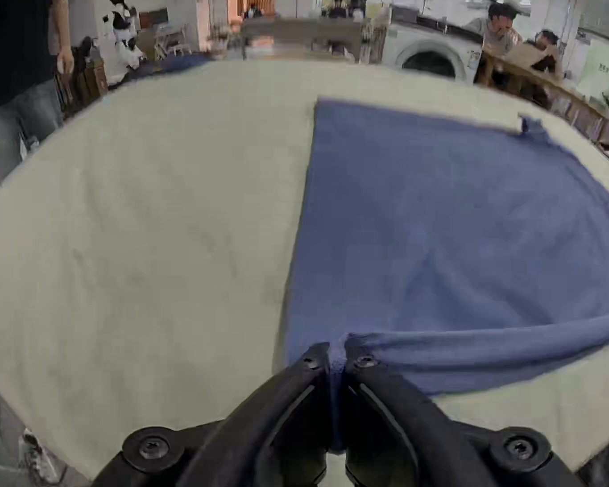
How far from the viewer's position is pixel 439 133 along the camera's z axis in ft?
1.087

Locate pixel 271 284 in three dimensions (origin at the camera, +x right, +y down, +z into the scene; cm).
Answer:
(-2.4, 3.0, 18.4)

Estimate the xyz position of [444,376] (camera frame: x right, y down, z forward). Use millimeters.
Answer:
(87, 87, 132)

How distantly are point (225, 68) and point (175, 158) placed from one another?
59.1 cm

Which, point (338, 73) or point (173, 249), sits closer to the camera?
point (173, 249)

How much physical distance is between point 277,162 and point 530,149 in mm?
469

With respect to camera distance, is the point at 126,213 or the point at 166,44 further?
the point at 166,44

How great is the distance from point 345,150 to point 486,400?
294mm

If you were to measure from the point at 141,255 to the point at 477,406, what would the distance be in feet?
0.934

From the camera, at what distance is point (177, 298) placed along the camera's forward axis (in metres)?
0.174

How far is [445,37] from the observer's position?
36.31 inches

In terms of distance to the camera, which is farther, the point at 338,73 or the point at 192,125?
the point at 338,73

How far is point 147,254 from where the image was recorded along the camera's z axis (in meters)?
0.197

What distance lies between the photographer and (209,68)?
0.684 metres

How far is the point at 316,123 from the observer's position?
34.0 centimetres

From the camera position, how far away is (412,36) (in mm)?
967

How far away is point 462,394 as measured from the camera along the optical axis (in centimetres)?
12.7

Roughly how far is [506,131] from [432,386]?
1.670 ft

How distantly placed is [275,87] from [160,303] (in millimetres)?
503

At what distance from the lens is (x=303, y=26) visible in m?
1.081

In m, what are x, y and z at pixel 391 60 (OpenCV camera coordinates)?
(0.462, -1.019, 1.109)

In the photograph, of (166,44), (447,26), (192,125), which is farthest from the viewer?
(166,44)

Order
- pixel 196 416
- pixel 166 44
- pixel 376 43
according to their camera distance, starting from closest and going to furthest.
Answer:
pixel 196 416, pixel 376 43, pixel 166 44
